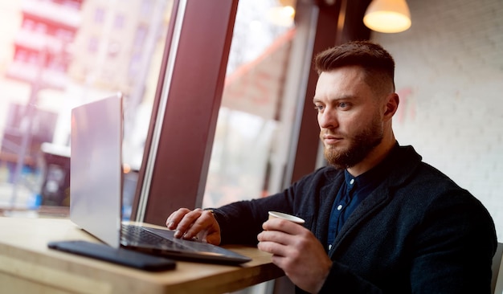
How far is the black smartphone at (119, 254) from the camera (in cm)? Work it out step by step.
Edges: (51, 241), (173, 269)
Physical size across the line of sight ≈ 23.1 cm
Apparent size = √((173 − 51)² + (269 − 241)²) = 125 px
Focal length ≈ 390 px
Distance = focal length × physical size ÷ apparent size = 390 × 23.1 ÷ 125 = 72.1 cm
